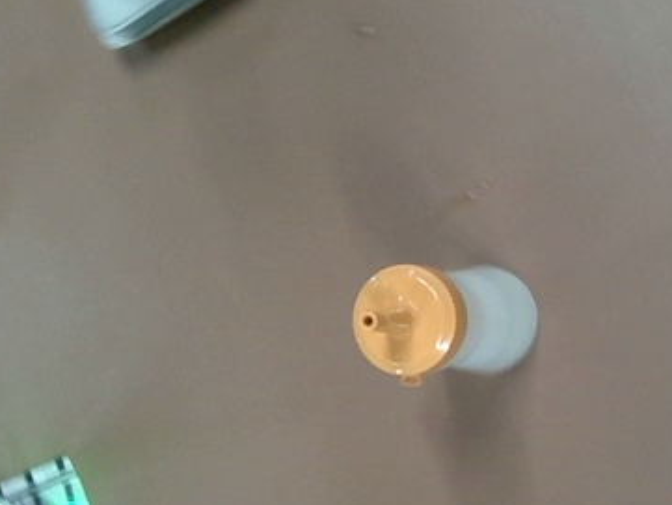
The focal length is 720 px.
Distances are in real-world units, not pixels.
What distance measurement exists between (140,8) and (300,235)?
0.222m

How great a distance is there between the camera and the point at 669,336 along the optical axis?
0.422 metres

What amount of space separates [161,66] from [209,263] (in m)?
0.174

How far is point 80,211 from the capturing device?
2.162 ft

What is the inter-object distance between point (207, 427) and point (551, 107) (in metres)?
0.352

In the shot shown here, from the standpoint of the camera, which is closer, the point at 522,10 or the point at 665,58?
the point at 665,58

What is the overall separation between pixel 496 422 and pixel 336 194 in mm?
203

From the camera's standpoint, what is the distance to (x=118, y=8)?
61.5cm

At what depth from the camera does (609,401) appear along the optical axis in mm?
434

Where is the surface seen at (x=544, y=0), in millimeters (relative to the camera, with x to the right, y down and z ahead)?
(141, -169, 489)

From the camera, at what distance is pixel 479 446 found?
0.470m

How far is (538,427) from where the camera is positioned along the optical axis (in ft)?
1.486

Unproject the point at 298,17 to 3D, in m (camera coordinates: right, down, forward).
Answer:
(-0.026, -0.178, 0.578)

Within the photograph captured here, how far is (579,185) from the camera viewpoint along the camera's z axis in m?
0.461

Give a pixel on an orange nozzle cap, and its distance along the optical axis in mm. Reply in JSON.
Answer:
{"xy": [408, 325], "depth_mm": 335}

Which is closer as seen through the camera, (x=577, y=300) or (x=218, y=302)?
(x=577, y=300)

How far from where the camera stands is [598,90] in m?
0.463

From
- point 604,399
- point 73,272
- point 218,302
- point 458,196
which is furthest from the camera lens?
point 73,272
